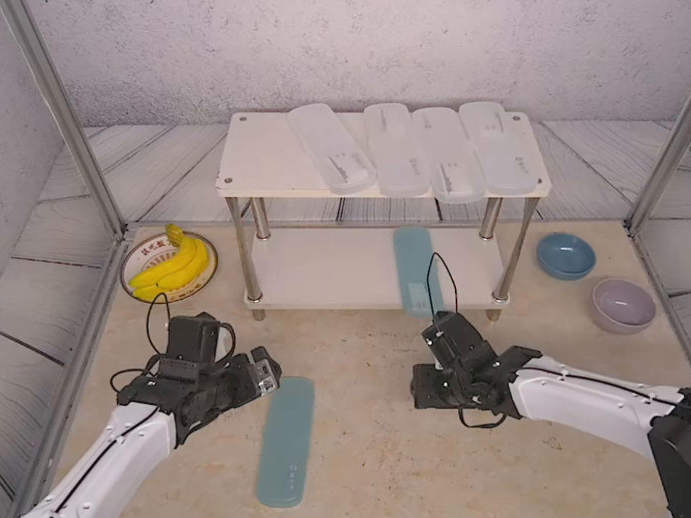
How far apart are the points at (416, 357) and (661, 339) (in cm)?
47.7
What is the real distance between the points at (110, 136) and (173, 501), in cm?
70.4
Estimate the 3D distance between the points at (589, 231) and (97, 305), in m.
1.082
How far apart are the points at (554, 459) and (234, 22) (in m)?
0.905
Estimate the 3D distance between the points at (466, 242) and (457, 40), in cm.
39.0
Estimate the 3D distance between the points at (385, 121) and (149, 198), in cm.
61.1
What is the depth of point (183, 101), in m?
1.046
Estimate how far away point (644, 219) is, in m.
1.232
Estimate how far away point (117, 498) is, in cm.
49.5
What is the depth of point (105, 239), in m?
1.254
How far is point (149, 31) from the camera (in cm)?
94.0
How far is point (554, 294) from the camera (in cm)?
111.2
